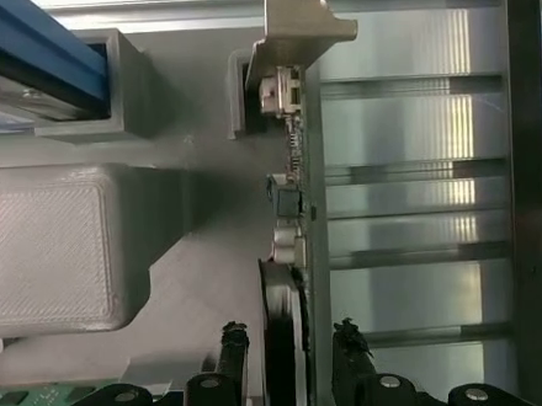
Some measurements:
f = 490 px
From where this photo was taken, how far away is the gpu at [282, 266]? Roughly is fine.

Around 0.16 m

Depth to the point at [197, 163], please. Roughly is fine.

Around 0.22 m

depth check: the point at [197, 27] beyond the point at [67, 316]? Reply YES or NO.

YES

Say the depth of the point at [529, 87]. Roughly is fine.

Around 0.21 m

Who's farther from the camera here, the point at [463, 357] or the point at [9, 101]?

The point at [463, 357]

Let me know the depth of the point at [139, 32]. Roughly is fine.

Around 0.21 m

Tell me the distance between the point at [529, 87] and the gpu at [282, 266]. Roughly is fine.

Around 0.14 m

